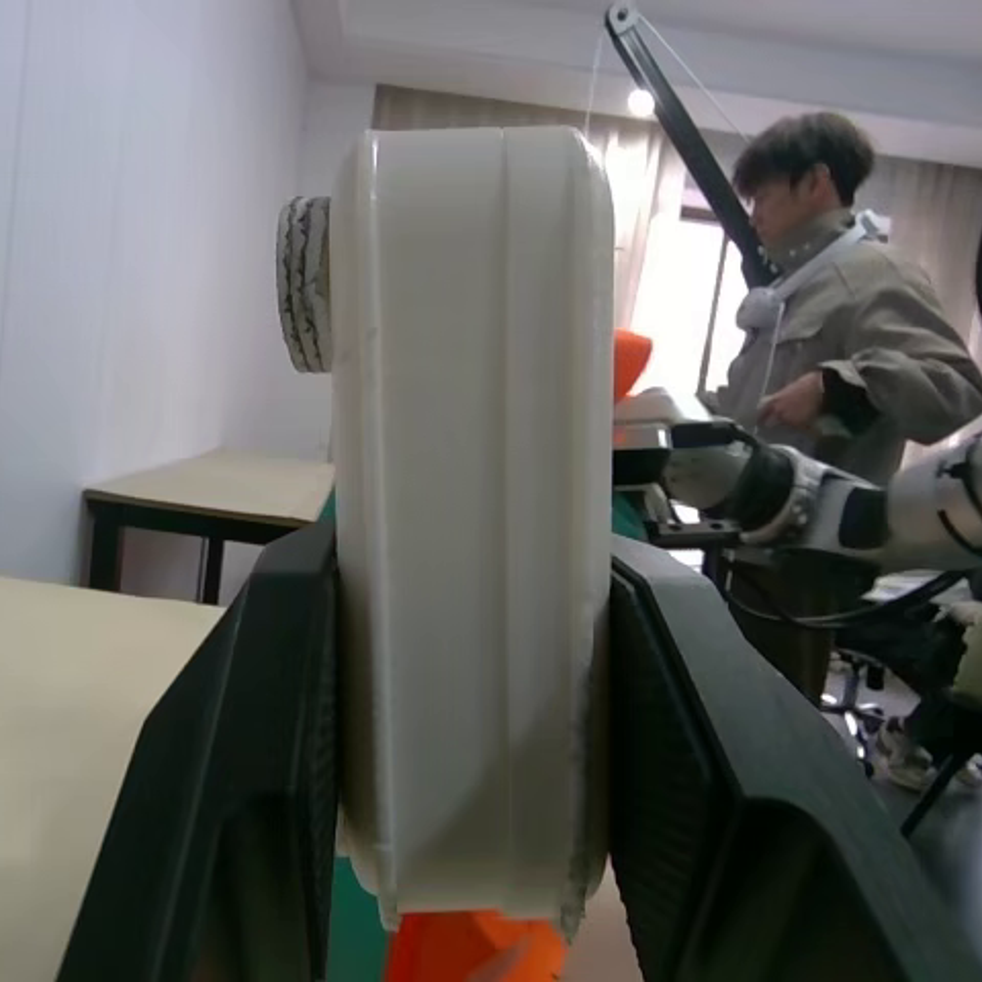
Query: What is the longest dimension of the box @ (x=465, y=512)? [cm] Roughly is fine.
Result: It measures roughly 7 cm.
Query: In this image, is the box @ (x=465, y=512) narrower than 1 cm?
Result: No.
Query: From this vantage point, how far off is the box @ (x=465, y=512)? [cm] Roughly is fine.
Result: Estimated at 7 cm.
